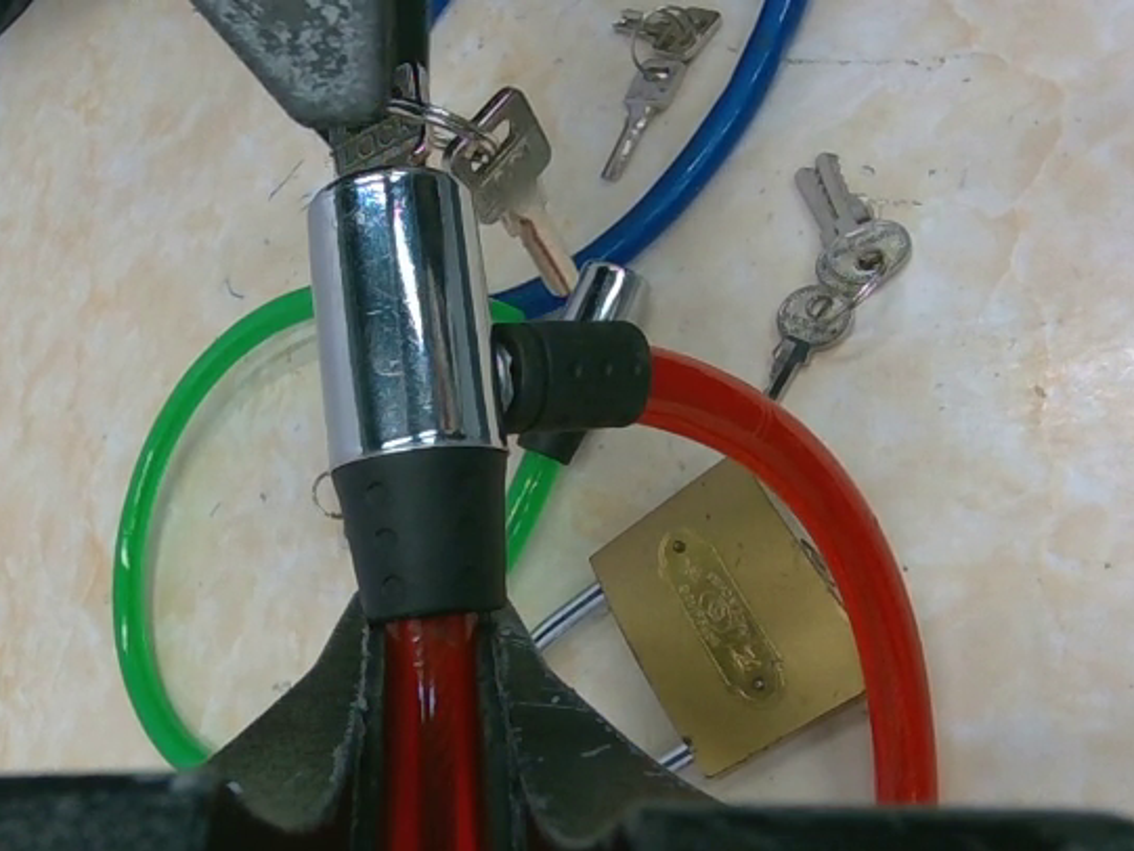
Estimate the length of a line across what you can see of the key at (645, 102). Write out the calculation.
Physical span ≈ 4.1 cm
Edges: (608, 178), (668, 58)
Span in pixels = √((668 - 608)² + (178 - 58)²) = 134 px
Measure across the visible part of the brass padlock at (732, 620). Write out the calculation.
Physical span ≈ 6.4 cm
Edges: (667, 503), (794, 729)
Span in pixels = √((794 - 667)² + (729 - 503)²) = 259 px
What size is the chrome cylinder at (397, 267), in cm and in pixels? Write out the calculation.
Physical span ≈ 3.7 cm
Edges: (387, 168), (416, 447)
Span in pixels = √((416 - 387)² + (447 - 168)²) = 281 px
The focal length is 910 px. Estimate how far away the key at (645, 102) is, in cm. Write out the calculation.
Distance from the camera = focal length × physical span / span in pixels = 910 × 4.1 / 134 = 27.8 cm
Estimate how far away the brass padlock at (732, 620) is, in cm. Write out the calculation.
Distance from the camera = focal length × physical span / span in pixels = 910 × 6.4 / 259 = 22.5 cm
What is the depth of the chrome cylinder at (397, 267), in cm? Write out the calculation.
Distance from the camera = focal length × physical span / span in pixels = 910 × 3.7 / 281 = 12.0 cm
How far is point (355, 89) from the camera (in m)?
0.117
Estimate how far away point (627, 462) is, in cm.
26.5
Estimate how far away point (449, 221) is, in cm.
12.0
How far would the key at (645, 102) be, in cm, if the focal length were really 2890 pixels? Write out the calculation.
Distance from the camera = focal length × physical span / span in pixels = 2890 × 4.1 / 134 = 88.4 cm
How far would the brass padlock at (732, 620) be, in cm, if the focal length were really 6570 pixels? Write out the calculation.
Distance from the camera = focal length × physical span / span in pixels = 6570 × 6.4 / 259 = 162.3 cm
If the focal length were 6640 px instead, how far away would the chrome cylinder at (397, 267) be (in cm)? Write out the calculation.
Distance from the camera = focal length × physical span / span in pixels = 6640 × 3.7 / 281 = 87.4 cm
